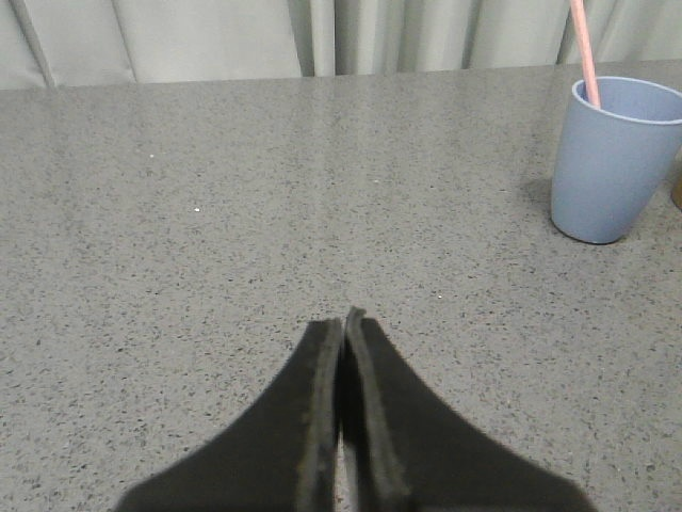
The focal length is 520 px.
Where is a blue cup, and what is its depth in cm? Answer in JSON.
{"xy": [619, 146], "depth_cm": 33.5}
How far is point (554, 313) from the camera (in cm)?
33.5
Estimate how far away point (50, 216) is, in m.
0.405
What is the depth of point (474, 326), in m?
0.323
